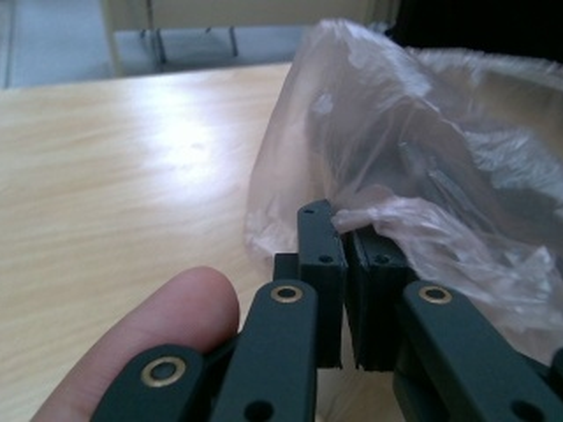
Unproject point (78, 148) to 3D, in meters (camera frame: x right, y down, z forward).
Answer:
(-0.193, -0.060, 0.372)

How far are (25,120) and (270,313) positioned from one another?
0.436m

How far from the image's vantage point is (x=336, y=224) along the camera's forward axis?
0.098 m

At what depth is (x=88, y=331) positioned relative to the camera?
24.0 cm

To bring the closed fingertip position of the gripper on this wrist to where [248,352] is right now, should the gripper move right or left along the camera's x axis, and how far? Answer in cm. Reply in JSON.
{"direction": "left", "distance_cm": 2.1}

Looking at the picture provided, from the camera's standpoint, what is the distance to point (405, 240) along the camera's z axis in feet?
0.295

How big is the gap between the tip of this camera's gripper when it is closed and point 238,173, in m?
0.261

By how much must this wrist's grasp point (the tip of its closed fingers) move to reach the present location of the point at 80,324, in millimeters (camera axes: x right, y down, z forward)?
(-142, 65, 132)

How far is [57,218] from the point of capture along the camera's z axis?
0.997 feet

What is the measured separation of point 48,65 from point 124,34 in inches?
21.81

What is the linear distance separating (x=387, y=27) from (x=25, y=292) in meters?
2.051

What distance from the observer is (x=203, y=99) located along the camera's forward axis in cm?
46.4

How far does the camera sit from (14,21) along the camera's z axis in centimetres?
226.9

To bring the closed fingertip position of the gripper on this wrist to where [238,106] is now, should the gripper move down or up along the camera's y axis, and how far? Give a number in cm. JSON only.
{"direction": "up", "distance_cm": 13.2}

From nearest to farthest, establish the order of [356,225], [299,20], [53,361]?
[356,225] → [53,361] → [299,20]

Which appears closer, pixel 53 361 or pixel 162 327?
pixel 162 327

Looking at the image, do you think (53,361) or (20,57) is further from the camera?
(20,57)

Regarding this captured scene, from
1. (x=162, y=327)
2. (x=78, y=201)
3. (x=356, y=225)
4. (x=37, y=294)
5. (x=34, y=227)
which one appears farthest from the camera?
(x=78, y=201)

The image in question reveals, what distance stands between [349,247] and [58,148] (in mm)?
363

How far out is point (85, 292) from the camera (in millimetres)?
259

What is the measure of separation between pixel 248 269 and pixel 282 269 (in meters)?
0.195

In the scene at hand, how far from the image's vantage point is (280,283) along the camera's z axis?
0.244ft

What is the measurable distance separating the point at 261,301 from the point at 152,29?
5.451 feet

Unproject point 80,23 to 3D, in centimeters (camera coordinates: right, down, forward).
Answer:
(-121.3, -113.3, 234.5)

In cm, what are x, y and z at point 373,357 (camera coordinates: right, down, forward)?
(2.0, 3.2, 8.1)

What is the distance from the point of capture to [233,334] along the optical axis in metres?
0.073

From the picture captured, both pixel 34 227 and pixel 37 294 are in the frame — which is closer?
pixel 37 294
